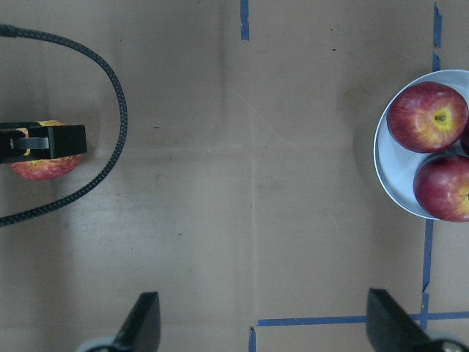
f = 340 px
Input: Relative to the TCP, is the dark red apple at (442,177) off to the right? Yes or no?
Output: Yes.
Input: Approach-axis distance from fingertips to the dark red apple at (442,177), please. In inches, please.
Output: Approx. 8.9 inches.
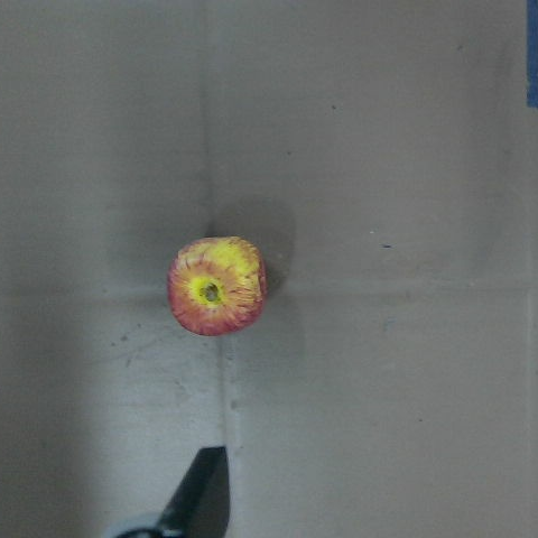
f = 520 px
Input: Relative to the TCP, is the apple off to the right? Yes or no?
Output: No.
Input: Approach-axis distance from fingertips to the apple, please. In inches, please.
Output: Approx. 7.2 inches.
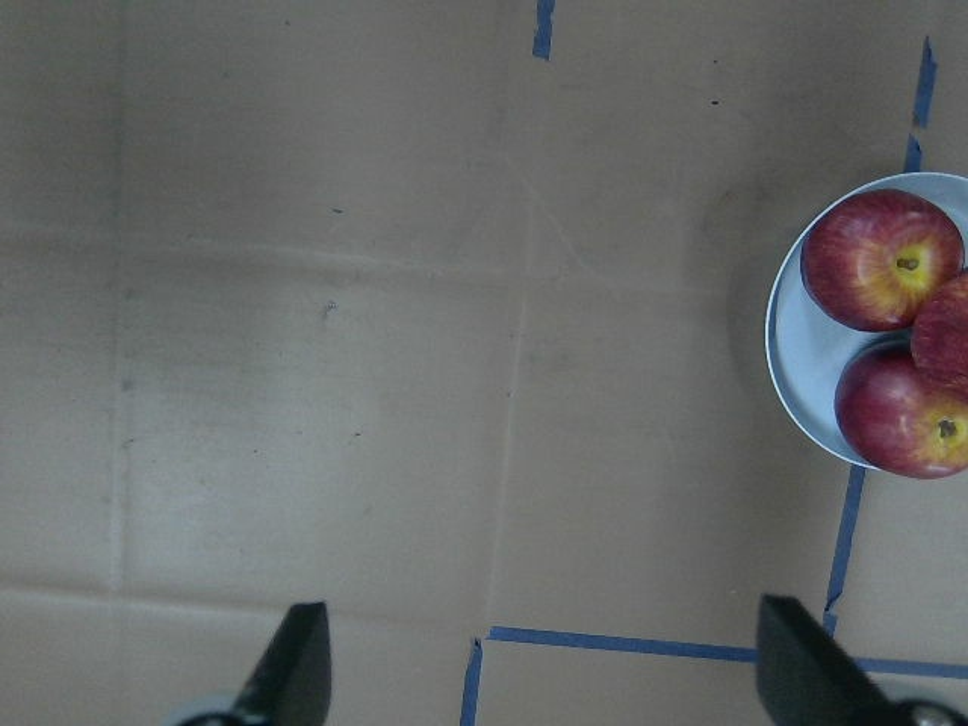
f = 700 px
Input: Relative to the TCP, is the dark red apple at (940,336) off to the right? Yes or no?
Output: Yes.
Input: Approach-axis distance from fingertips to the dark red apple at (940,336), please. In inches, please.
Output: Approx. 8.1 inches.
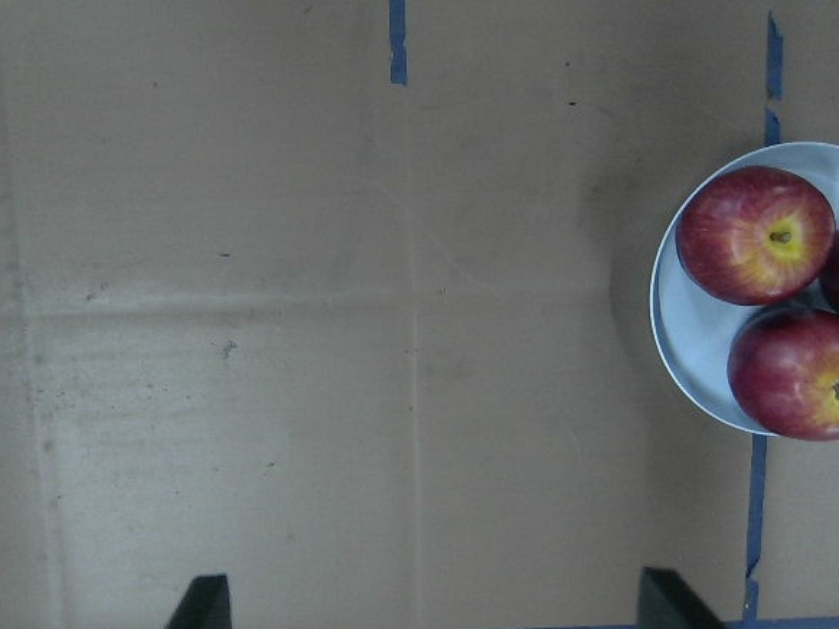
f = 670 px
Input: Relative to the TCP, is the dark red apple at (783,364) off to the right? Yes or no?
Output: Yes.
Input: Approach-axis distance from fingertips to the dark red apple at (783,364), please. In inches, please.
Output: Approx. 9.0 inches.
